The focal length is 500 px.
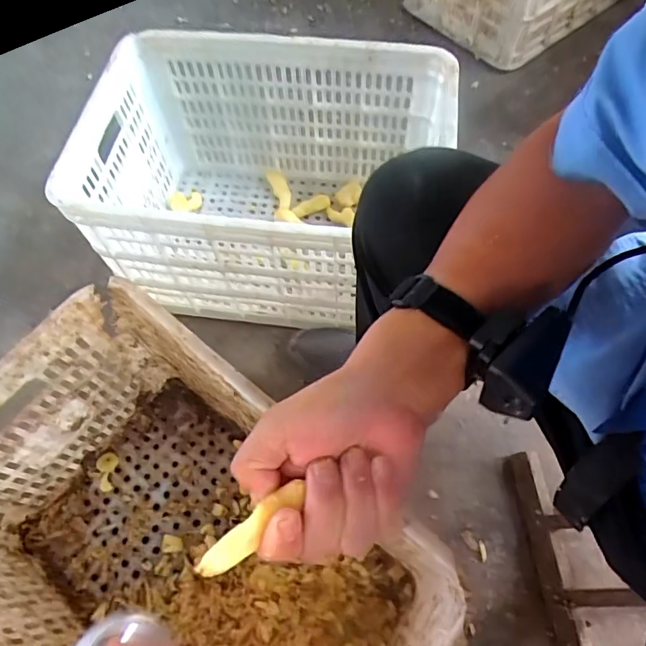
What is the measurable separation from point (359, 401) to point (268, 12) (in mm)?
1125

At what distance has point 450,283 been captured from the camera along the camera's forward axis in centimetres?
30.2

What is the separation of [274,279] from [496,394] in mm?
495

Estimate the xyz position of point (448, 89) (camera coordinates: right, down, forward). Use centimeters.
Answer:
(19.4, -35.9, 76.7)

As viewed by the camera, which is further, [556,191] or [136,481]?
[136,481]

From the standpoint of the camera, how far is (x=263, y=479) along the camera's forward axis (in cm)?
27.2

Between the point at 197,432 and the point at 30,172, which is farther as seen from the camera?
the point at 30,172

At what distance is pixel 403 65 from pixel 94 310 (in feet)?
1.819

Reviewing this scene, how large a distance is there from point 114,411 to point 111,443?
0.200 feet

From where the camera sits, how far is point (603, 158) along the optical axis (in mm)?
280

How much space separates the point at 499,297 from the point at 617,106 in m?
0.117

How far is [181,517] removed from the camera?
71.8 centimetres

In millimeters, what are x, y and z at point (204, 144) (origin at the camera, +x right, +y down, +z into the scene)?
(-225, -338, 947)

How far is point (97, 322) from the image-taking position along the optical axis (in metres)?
0.601

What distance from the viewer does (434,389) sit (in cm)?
29.3

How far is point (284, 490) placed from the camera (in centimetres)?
26.9

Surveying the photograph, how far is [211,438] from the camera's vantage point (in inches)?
30.14

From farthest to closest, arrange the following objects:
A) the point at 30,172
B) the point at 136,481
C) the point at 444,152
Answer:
the point at 30,172, the point at 136,481, the point at 444,152

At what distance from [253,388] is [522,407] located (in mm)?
305

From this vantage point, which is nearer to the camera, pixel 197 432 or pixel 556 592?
pixel 556 592

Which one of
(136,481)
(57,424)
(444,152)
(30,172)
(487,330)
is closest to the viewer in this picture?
(487,330)

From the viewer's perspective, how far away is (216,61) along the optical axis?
2.556ft

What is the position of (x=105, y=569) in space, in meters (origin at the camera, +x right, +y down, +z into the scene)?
(-0.301, 0.341, 0.689)
